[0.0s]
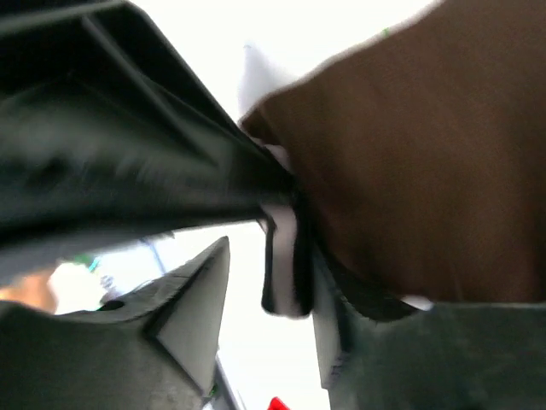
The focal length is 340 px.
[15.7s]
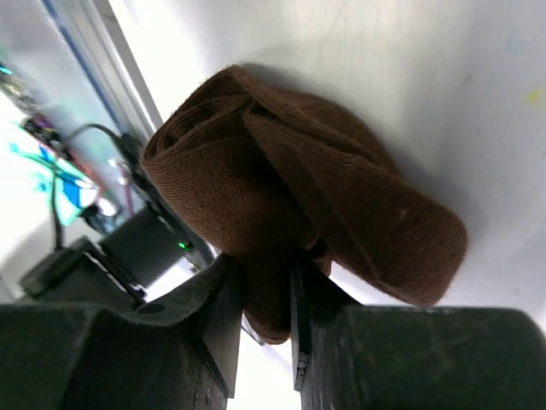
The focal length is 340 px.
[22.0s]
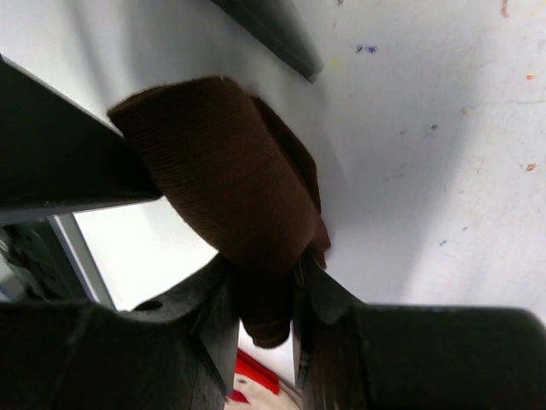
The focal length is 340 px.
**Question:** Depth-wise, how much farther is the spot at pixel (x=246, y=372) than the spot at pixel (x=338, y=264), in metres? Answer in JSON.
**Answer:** {"estimate_m": 0.070}

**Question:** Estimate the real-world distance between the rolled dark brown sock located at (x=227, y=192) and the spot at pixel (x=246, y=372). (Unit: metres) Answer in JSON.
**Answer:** {"estimate_m": 0.174}

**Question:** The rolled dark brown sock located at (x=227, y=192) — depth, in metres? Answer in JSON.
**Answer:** {"estimate_m": 0.097}

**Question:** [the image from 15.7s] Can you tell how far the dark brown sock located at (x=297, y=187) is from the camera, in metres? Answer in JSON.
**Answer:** {"estimate_m": 0.100}

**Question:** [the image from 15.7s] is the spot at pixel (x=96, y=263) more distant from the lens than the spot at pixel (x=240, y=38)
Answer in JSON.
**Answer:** {"estimate": true}

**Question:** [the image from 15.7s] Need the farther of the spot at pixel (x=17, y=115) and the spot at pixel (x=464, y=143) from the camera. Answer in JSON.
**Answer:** {"estimate": "spot at pixel (x=17, y=115)"}

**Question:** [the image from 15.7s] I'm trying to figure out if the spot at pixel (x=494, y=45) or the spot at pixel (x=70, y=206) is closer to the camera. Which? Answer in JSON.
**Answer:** {"estimate": "spot at pixel (x=494, y=45)"}

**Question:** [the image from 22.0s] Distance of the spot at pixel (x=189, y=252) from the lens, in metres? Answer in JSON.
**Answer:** {"estimate_m": 0.194}

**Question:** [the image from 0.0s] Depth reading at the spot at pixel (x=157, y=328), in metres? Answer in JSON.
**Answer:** {"estimate_m": 0.066}

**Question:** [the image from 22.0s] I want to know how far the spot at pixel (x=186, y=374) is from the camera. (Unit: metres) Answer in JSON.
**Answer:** {"estimate_m": 0.062}

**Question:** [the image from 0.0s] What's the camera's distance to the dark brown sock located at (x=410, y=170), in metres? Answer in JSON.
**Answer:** {"estimate_m": 0.102}

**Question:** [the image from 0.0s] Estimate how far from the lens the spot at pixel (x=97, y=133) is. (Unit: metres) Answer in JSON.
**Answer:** {"estimate_m": 0.077}

